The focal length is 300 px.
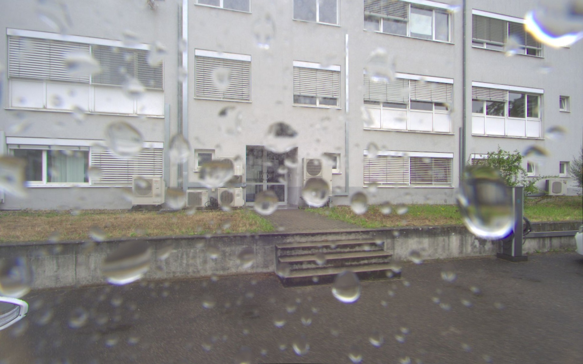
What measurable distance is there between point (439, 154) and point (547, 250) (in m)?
6.38

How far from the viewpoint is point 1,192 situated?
8.66 metres

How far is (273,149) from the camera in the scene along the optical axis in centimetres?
1249

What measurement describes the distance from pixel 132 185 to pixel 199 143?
2.51 m

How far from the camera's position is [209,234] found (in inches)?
202

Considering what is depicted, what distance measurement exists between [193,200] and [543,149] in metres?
15.8

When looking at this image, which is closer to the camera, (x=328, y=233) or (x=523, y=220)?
(x=328, y=233)

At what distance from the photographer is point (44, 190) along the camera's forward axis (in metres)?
8.98

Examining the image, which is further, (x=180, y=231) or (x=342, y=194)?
(x=342, y=194)

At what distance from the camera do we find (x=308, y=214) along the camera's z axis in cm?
888

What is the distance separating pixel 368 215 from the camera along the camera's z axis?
830 centimetres

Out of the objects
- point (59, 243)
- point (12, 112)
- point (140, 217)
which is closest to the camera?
point (59, 243)

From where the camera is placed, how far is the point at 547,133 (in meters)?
14.1

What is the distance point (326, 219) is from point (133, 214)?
5.46m

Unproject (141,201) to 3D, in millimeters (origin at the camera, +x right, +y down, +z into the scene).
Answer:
(-4671, 406, 9242)

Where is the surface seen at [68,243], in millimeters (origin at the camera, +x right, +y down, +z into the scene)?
(-3312, 798, 4416)

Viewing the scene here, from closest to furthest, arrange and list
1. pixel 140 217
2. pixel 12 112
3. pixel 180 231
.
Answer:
pixel 180 231 → pixel 140 217 → pixel 12 112

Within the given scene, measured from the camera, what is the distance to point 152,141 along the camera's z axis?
977 centimetres

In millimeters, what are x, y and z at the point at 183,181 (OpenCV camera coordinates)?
(-3594, -181, 9927)

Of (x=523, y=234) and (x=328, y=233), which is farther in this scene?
(x=523, y=234)

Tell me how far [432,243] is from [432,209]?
4.49m

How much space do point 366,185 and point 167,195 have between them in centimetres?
737

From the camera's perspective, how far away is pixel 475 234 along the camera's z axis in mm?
6291
